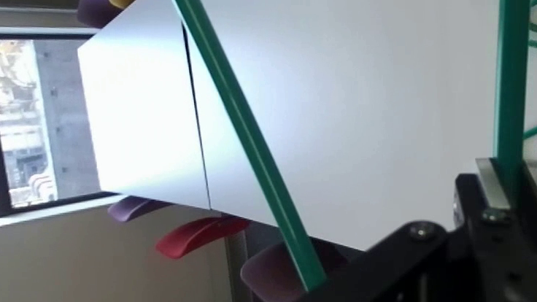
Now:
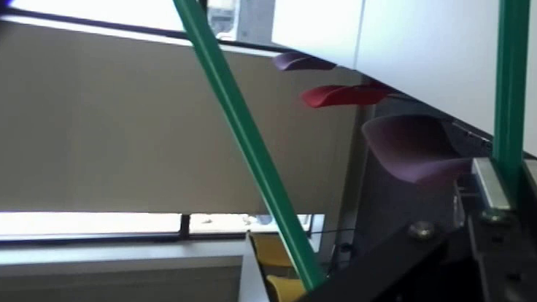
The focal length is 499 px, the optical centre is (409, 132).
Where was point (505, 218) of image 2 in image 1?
on the gripper
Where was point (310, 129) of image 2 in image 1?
[176, 266]
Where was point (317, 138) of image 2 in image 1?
[188, 272]
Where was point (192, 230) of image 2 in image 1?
out of view
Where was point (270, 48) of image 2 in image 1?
[101, 195]
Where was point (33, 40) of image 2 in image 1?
out of view
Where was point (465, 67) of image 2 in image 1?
[338, 191]
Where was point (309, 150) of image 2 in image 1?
[182, 289]
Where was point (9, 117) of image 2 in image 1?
out of view
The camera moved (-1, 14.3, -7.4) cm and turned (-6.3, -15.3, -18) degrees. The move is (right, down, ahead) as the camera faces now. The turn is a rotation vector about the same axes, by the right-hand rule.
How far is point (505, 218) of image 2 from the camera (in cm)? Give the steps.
In image 1: it moves with the camera, so can't triangulate
Estimated depth ≈ 12.3 cm
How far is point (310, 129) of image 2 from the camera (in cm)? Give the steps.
In image 1: (176, 266)
Lens distortion: small
With the camera's turn undone = (176, 266) rotated by (6.3, 15.3, 18) degrees = (306, 150)
Shift in y = 150 - 129 = 21 px
Pixels from centre = 150 - 132 = 18 px
Depth = (focal length · move down - pixels from centre · move ahead) / shift = (499 · 14.3 - 18 · (-7.4)) / 21 = (7135.7 - (-133.2)) / 21 = 7268.9 / 21 = 346.1 cm
